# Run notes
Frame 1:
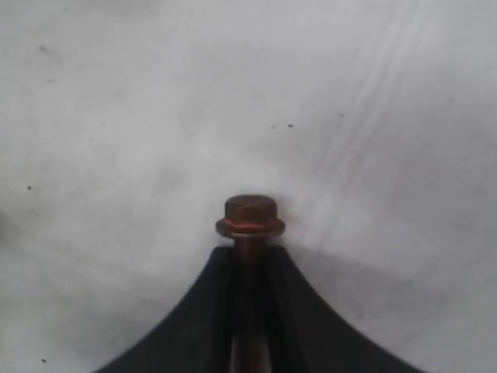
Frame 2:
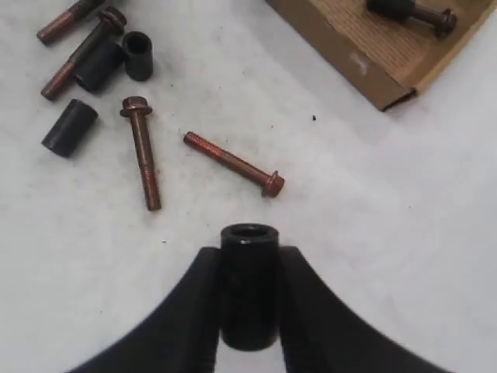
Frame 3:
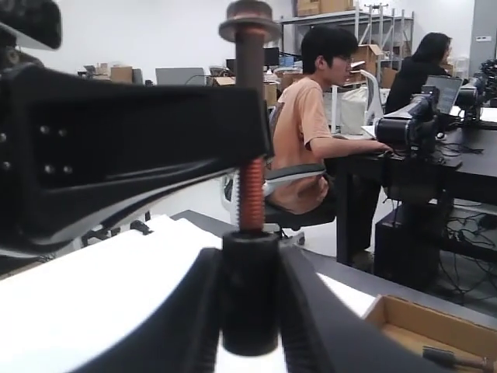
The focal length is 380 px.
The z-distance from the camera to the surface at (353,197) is 1538 millimeters.
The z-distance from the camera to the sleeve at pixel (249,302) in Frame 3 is 108 millimeters.
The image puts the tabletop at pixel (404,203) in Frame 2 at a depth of 291 millimeters.
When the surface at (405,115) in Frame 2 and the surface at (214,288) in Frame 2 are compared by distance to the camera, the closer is the surface at (214,288) in Frame 2.
